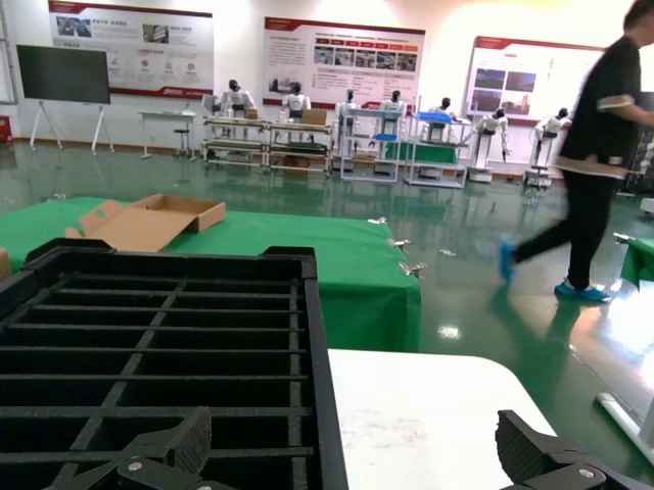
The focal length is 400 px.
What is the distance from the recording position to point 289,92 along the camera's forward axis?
6.688 metres

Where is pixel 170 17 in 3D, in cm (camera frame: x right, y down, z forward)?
(-260.4, -376.7, 648.7)

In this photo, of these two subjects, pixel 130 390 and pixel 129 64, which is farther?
pixel 129 64

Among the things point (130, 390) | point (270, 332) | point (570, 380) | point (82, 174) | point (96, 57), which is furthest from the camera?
point (96, 57)

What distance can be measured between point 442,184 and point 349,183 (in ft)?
4.921

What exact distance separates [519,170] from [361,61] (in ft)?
10.224

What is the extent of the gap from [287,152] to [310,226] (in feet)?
16.768

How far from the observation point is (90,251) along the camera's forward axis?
0.497 meters

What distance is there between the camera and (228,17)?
6.472 metres

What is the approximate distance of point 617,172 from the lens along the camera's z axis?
7.130ft

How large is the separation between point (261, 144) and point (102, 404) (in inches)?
246.68

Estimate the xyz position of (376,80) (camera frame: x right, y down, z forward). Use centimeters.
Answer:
(77.1, -273.1, 650.1)

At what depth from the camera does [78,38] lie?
6521 mm

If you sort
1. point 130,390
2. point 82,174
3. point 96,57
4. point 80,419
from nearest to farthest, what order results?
point 80,419 → point 130,390 → point 82,174 → point 96,57

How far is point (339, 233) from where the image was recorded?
1294 mm

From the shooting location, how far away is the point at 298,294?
49.7cm

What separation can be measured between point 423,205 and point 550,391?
3.447 metres

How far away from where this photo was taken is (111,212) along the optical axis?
114.7 cm

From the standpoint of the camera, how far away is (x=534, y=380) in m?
1.872

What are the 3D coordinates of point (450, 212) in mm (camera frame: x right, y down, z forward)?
(1447, -416, 4793)

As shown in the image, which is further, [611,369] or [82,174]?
[82,174]

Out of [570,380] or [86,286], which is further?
[570,380]

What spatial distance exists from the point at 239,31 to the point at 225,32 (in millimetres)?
238
